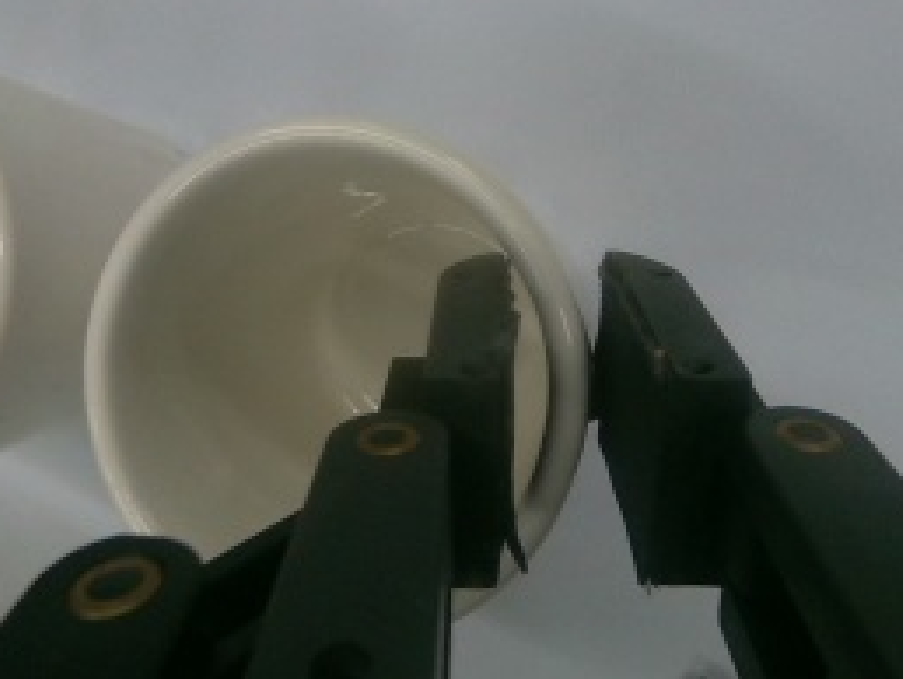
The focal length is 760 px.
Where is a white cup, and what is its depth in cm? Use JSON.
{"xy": [281, 253], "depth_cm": 12.6}
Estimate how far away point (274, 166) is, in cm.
9.8
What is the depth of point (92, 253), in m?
0.113
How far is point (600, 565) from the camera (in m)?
0.152
